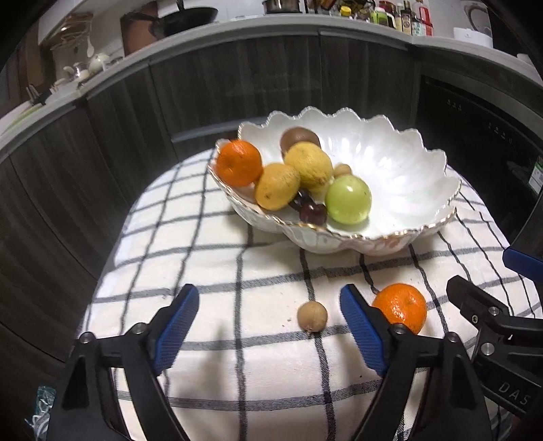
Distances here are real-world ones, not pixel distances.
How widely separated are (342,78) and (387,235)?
0.719 meters

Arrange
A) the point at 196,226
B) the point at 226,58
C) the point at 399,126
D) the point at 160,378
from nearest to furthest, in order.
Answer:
the point at 160,378, the point at 196,226, the point at 226,58, the point at 399,126

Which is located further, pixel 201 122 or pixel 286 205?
pixel 201 122

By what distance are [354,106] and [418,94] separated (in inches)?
11.42

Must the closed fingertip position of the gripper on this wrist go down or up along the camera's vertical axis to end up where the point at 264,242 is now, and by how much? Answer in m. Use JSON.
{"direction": "up", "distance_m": 0.023}

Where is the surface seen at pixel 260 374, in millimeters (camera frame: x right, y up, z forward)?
(-6, -102, 122)

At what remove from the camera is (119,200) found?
33.64 inches

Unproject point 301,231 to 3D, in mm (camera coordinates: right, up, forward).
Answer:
(21, -1, 132)

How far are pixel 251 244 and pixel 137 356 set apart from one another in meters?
0.165

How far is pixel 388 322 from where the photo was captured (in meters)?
0.070

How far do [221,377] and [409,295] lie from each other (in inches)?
5.70

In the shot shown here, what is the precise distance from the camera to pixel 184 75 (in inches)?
21.03

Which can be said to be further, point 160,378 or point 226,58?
point 226,58

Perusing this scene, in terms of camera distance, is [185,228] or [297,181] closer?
[297,181]

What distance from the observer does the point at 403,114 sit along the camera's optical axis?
0.623 m

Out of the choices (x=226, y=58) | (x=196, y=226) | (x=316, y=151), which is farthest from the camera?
(x=226, y=58)

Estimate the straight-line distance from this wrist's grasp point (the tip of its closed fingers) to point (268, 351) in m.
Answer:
0.054

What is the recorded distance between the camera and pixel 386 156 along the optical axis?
26.5 centimetres

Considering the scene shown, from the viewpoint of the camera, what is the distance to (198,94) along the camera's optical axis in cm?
59.7

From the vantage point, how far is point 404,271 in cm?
16.5

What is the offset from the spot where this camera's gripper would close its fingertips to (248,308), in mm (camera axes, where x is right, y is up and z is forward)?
(-17, -29, 31)

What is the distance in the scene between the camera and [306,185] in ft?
0.713

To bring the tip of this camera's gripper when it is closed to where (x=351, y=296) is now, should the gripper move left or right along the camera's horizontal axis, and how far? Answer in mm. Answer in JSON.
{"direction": "right", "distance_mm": 41}

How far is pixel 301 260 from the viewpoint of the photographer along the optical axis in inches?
7.45

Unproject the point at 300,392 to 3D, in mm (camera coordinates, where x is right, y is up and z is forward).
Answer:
(22, -111, 109)

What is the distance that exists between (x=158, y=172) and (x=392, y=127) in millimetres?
892

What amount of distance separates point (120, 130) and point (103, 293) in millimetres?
804
